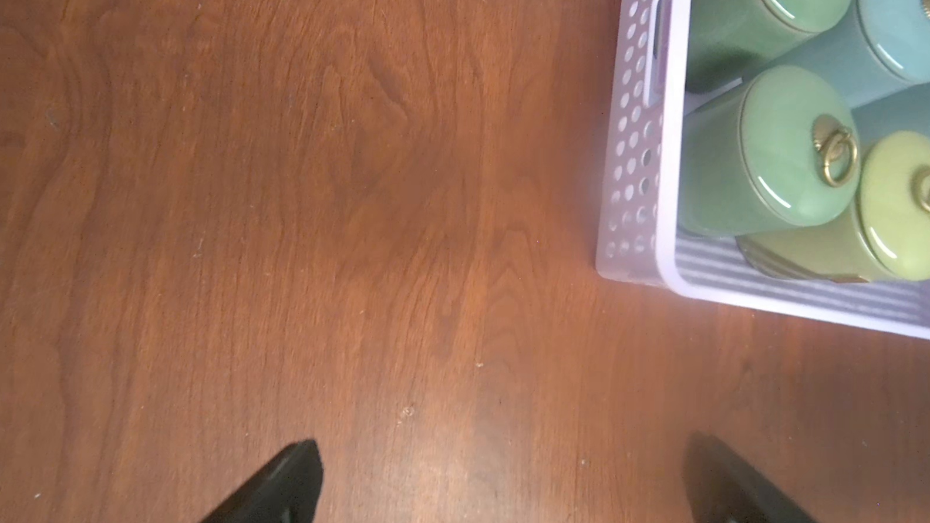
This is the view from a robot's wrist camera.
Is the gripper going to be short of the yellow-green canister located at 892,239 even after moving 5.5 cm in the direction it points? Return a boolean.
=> True
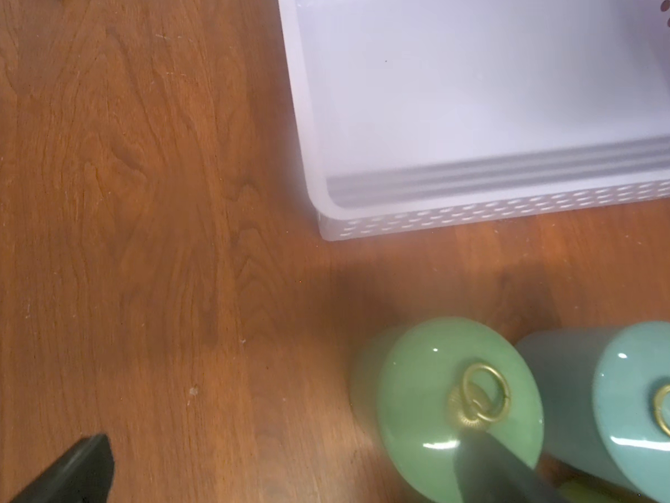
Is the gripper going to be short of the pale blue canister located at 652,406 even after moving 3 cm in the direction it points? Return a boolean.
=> True
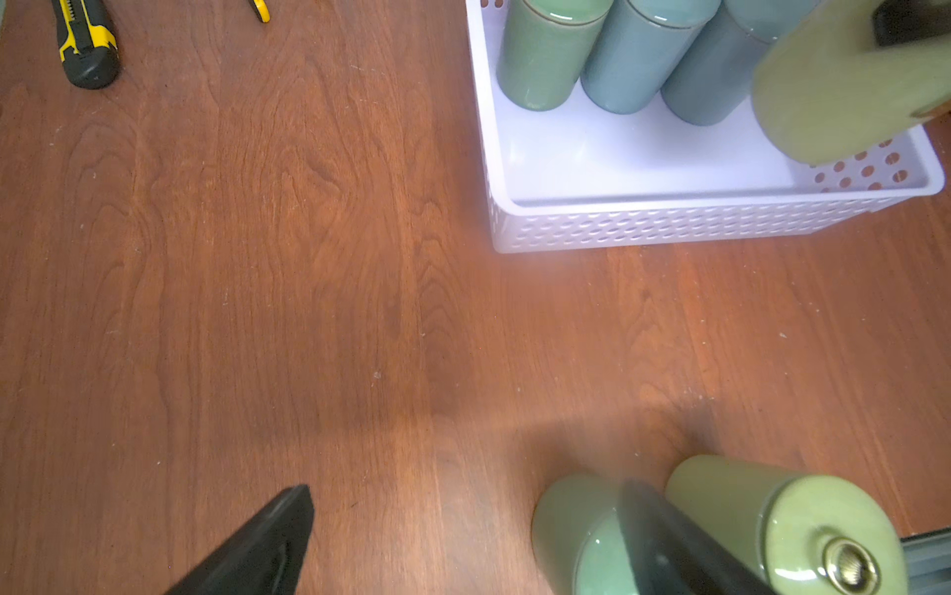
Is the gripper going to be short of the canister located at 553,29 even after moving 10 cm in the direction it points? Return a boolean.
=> True
